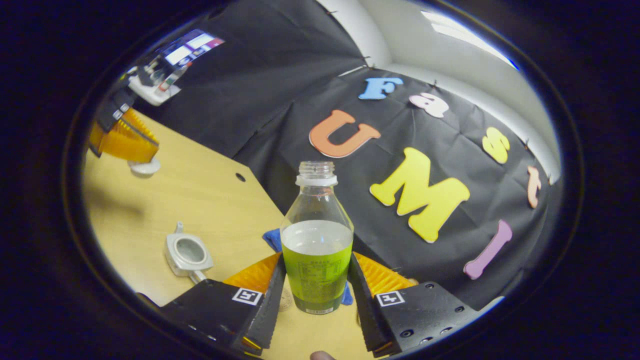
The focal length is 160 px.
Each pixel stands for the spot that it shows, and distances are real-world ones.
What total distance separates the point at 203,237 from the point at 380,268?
33.5 centimetres

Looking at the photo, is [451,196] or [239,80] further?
[239,80]

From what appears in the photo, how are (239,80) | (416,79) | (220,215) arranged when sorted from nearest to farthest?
(220,215)
(239,80)
(416,79)

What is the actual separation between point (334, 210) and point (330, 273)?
5.7 cm

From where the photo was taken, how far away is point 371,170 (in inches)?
25.00

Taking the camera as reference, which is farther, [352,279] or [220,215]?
[220,215]

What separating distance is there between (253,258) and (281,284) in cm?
28.8

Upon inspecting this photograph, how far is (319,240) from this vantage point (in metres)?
0.103

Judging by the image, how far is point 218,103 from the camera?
697 millimetres

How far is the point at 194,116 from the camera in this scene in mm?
676

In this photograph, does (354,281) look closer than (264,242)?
Yes

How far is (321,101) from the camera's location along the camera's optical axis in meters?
0.937

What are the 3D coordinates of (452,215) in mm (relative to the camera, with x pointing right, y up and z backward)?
(495, -136, -439)

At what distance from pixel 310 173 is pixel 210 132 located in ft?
3.019

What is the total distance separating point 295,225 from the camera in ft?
0.360

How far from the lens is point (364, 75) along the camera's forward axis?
3.298 ft

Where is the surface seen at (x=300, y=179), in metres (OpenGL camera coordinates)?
(-0.015, 0.003, -0.114)

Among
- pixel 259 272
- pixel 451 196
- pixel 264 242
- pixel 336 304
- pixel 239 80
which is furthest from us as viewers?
pixel 239 80

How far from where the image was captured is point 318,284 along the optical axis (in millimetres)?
105

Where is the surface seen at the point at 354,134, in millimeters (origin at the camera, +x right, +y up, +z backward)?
(162, 278, -743)

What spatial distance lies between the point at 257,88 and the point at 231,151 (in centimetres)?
48.4

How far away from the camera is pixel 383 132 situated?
703 millimetres

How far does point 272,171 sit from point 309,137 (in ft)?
0.909
